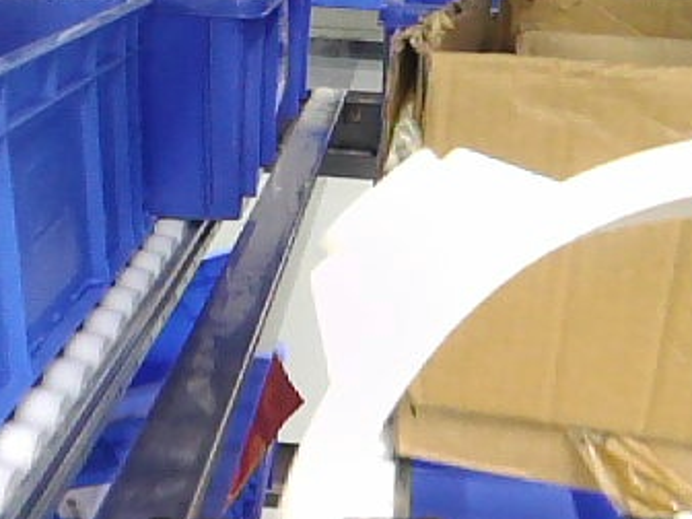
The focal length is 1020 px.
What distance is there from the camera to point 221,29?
73.8cm

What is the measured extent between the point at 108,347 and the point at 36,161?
0.129 metres

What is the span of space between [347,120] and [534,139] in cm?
78.6

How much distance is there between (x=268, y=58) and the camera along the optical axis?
838mm

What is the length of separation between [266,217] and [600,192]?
0.637m

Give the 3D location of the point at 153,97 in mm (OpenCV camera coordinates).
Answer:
(-141, -118, 752)

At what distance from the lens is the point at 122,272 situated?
683 millimetres

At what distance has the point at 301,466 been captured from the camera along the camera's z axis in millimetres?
108

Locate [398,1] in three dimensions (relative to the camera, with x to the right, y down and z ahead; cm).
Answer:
(3.6, -18.1, 73.6)

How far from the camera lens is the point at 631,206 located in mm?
110

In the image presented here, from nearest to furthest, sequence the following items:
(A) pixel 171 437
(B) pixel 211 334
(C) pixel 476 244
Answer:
(C) pixel 476 244 < (A) pixel 171 437 < (B) pixel 211 334

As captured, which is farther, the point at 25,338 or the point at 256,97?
the point at 256,97

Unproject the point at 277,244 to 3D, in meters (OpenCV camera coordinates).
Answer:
(-0.047, -0.010, 0.690)

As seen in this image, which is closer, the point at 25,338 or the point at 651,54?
the point at 25,338

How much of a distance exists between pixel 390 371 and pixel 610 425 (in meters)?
0.373

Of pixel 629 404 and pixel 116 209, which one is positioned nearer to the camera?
pixel 629 404

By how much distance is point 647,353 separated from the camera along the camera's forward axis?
0.439 metres

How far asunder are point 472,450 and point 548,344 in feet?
0.228

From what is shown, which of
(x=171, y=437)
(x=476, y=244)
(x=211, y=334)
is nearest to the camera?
(x=476, y=244)

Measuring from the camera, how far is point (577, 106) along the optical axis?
41.4 centimetres

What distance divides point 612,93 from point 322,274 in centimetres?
29.5

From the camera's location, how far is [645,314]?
434mm

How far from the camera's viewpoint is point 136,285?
2.197 feet
